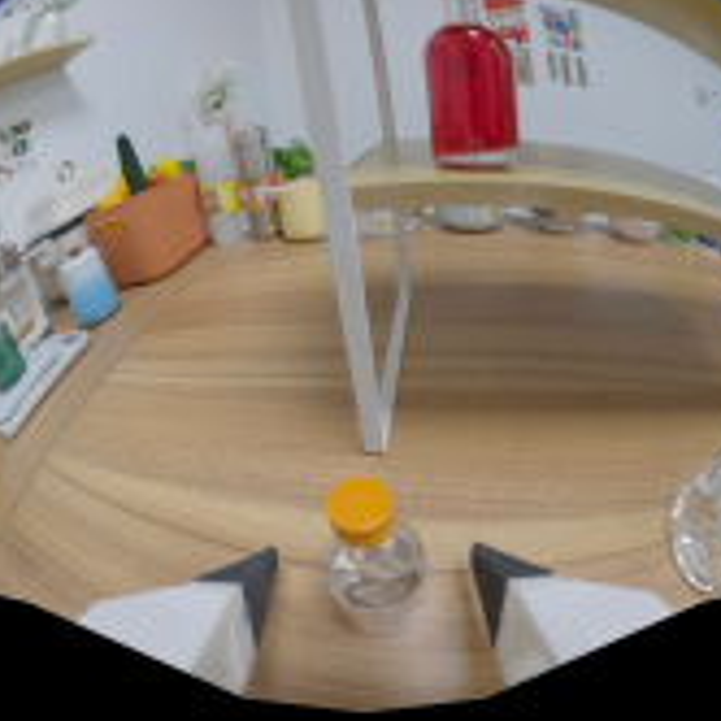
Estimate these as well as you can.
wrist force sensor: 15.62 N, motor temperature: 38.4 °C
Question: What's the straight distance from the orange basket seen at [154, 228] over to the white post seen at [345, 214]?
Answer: 49.6 cm

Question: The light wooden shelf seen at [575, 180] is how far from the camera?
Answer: 12.4 cm

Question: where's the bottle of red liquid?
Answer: it's standing on the wooden shelf with the white metal frame.

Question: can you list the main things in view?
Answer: small clear jar, red bottle, shelf, orange-brown basket, blue and white container, clear glass item, wooden counter

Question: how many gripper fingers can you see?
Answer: there are two gripper fingers.

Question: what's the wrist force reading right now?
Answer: the wrist force sensor reads 15.62 N.

